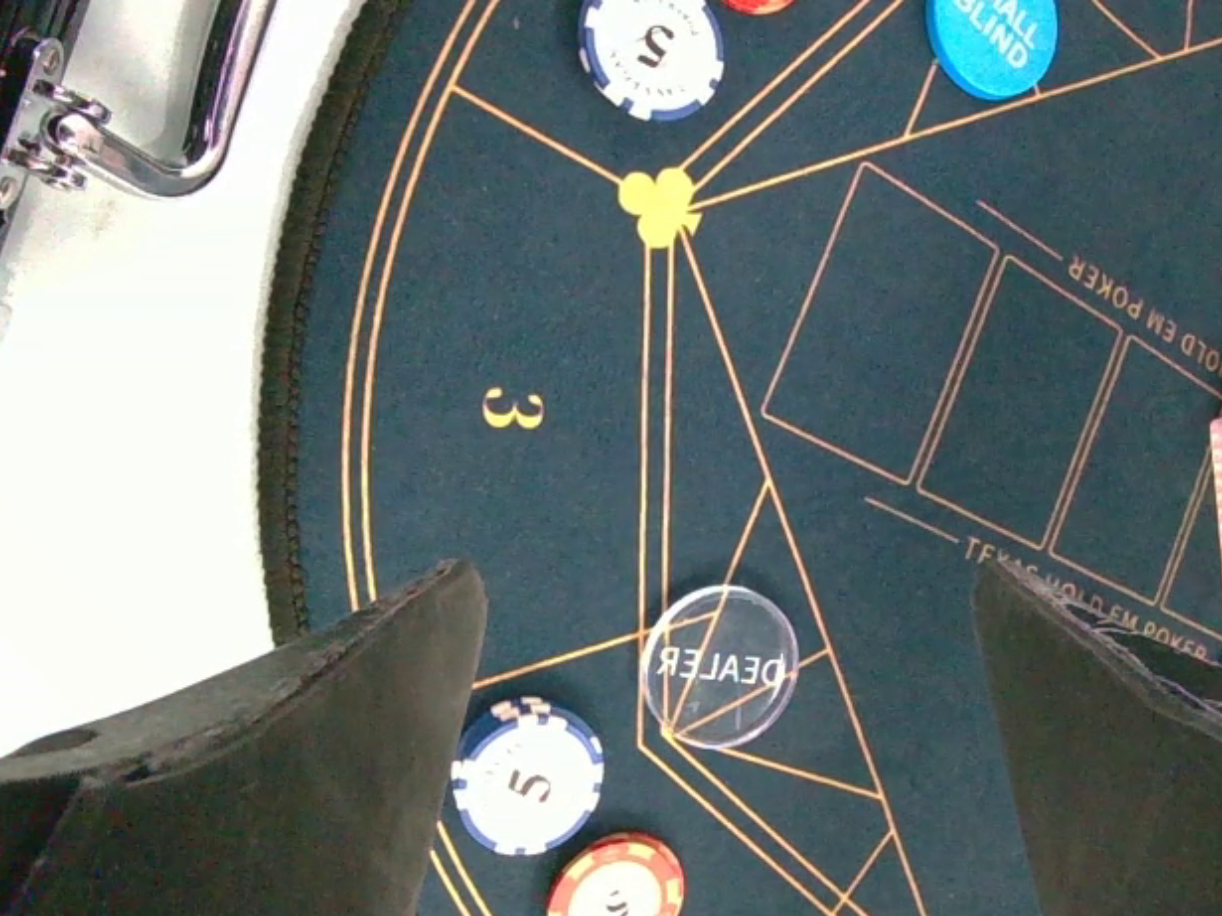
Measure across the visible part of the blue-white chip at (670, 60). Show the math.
Actual span ≈ 4.0 cm
Edge pixels: (583, 60), (724, 60)
Apparent span = 724 - 583 = 141 px
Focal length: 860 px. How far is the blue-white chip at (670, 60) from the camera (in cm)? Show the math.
Distance = focal length × actual span / apparent span = 860 × 4.0 / 141 = 24.4 cm
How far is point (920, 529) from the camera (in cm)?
29.2
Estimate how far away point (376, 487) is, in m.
0.23
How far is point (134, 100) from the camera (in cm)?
20.2
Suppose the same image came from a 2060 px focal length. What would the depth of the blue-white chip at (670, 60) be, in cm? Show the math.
Distance = focal length × actual span / apparent span = 2060 × 4.0 / 141 = 58.4 cm
